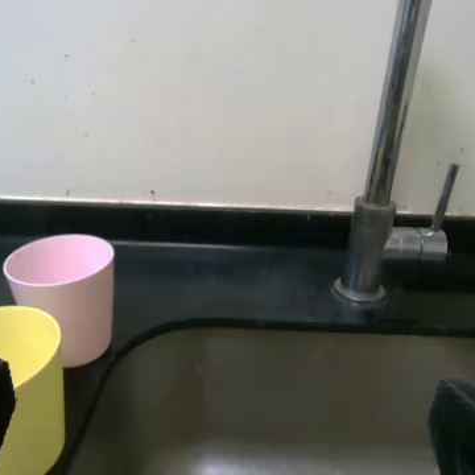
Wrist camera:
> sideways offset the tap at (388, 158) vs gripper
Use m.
About 0.138 m right.
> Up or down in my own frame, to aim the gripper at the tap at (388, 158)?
Move the gripper down.
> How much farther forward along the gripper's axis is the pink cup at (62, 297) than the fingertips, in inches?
Looks like 6.6 in.
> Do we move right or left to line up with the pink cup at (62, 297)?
Left.
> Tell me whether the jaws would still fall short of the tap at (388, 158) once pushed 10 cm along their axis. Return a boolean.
True
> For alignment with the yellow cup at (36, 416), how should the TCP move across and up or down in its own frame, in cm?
You'd move 9.9 cm left and 11.1 cm down.
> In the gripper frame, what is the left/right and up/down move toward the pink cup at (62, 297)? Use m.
Shift 0.111 m left and 0.095 m down.
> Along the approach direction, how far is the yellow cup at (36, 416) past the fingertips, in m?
Still 0.084 m.
